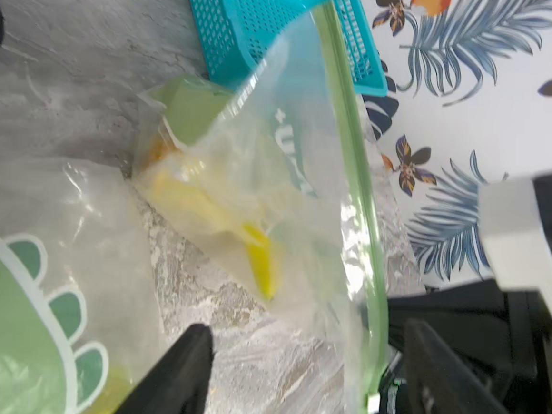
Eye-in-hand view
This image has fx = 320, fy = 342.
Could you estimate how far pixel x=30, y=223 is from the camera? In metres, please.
0.183 metres

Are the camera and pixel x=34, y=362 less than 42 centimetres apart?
yep

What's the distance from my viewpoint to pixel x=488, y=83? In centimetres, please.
58.6 centimetres

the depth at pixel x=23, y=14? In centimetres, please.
28.5 centimetres

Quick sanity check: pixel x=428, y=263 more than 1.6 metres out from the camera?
nope

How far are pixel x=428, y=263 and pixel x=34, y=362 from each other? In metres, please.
0.758 metres

